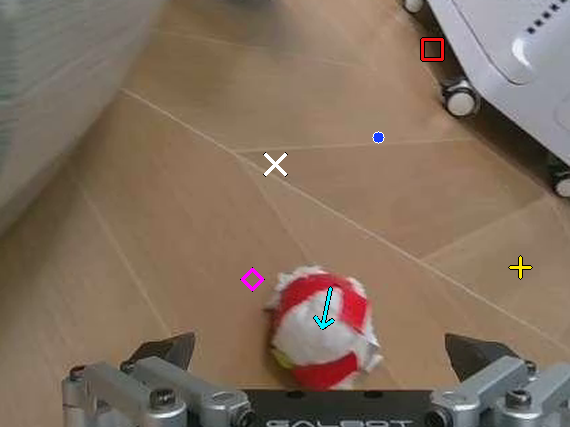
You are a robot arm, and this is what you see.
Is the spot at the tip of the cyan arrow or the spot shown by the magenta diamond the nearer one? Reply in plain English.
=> Closer: the spot at the tip of the cyan arrow
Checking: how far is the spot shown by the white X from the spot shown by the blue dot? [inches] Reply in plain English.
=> Best guess: 8.5 inches.
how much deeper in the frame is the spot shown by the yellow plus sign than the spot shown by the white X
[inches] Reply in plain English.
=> It's 7.2 inches farther away.
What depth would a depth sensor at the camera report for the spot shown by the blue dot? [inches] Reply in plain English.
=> I'd say 24.4 inches.
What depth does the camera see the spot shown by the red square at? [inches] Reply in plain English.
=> Depth: 44.5 inches.
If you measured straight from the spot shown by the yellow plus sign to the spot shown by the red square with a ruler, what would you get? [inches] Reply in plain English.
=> It's about 25.7 inches.
